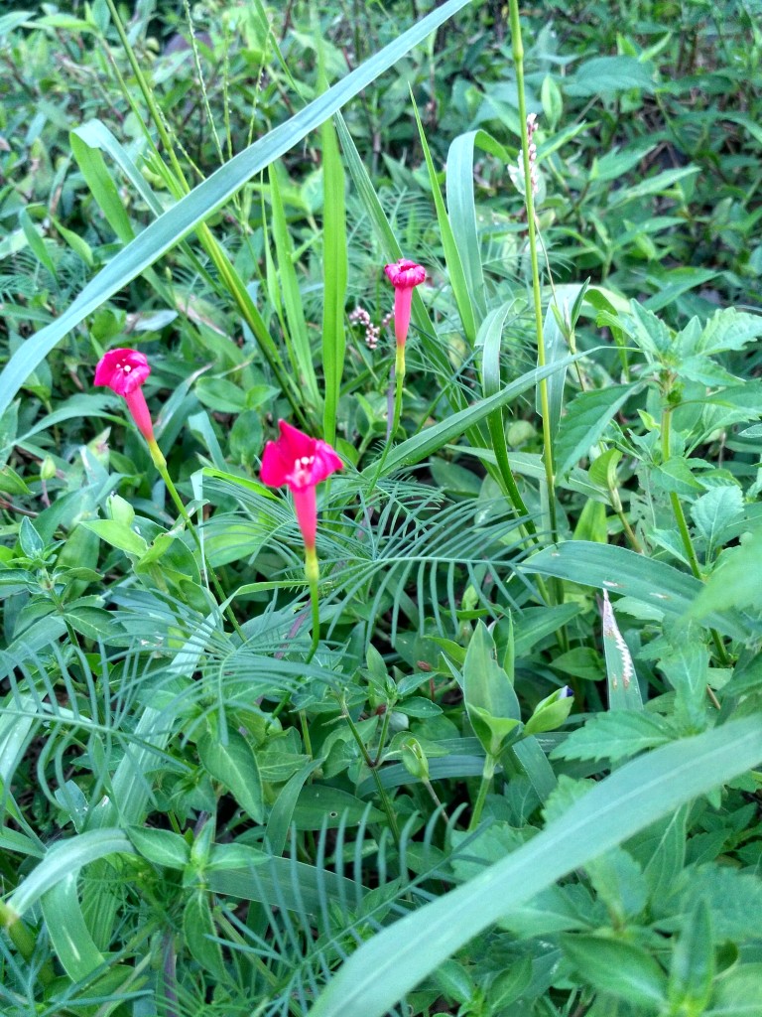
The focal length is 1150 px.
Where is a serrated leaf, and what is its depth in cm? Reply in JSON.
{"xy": [615, 736], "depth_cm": 31.8}
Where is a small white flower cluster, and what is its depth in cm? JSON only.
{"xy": [533, 151], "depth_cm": 41.9}
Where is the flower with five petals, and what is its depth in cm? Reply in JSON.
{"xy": [300, 473], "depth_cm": 33.0}
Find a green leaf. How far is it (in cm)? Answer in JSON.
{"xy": [333, 278], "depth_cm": 47.0}
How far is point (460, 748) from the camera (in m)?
0.412
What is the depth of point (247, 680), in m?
0.345
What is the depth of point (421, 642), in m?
0.456
